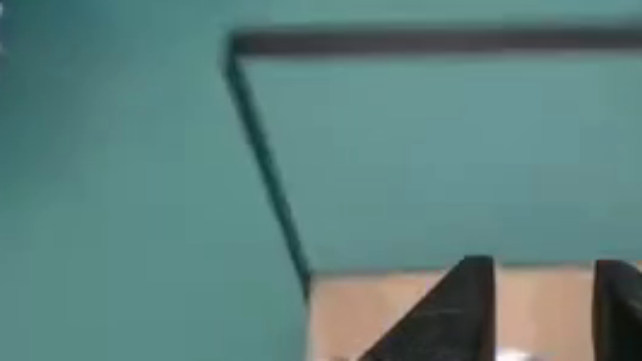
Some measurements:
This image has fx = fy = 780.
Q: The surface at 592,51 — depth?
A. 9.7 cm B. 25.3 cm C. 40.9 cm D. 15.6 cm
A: C. 40.9 cm
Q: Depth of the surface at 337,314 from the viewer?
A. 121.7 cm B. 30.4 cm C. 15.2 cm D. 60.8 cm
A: B. 30.4 cm
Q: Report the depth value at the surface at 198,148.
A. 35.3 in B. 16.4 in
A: B. 16.4 in
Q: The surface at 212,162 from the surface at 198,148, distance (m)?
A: 0.012 m
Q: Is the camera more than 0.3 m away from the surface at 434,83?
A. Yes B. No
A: A. Yes
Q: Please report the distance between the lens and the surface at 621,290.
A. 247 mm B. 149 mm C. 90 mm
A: C. 90 mm
